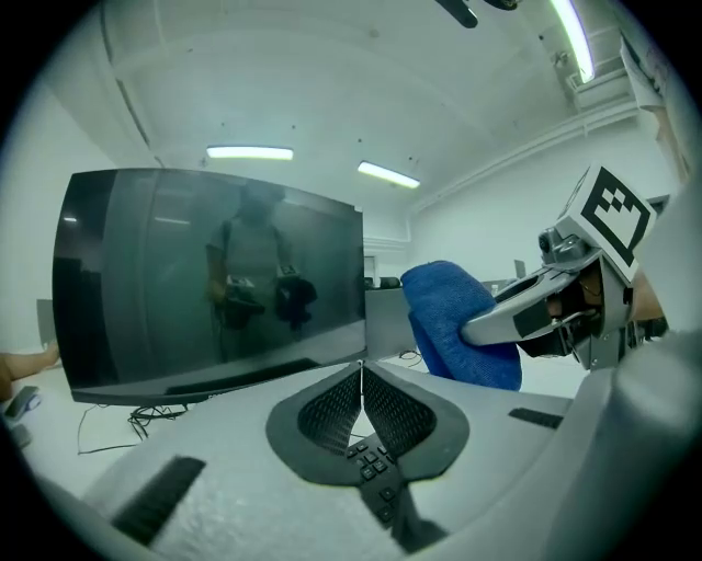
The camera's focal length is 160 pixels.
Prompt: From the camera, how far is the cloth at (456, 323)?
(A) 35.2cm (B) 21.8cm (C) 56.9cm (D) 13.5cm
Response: D

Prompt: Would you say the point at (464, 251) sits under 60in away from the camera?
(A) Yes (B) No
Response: B

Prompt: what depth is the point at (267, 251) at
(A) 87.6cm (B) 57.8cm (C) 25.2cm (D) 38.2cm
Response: C

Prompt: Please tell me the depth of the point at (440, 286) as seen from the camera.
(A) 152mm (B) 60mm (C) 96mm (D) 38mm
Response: A

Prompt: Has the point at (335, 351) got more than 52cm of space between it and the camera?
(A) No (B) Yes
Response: A

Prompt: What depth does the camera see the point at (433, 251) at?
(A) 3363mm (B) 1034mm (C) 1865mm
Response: A

